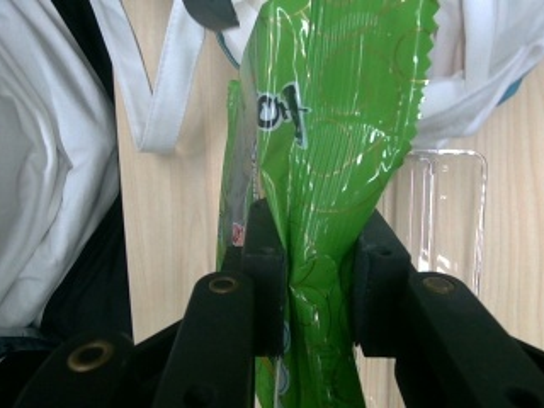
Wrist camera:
the spot at column 109, row 269 range from camera = 39.0 cm
3D distance between the spot at column 92, row 21 and the spot at column 243, row 374 = 39.6 cm
depth to the spot at column 325, row 274 = 8.1 cm
nearest to cam (the spot at column 464, row 238|the spot at column 26, row 277) = the spot at column 464, row 238
the spot at column 72, row 80 z distance from camera = 33.9 cm
